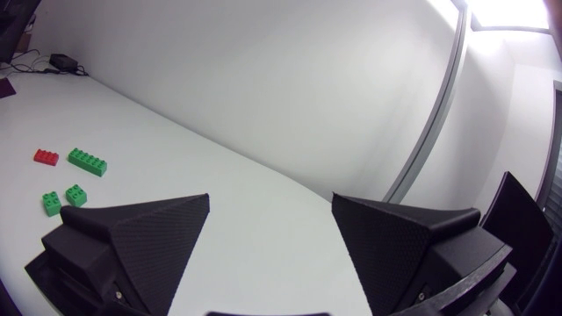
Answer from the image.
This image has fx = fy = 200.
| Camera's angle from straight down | 75 deg |
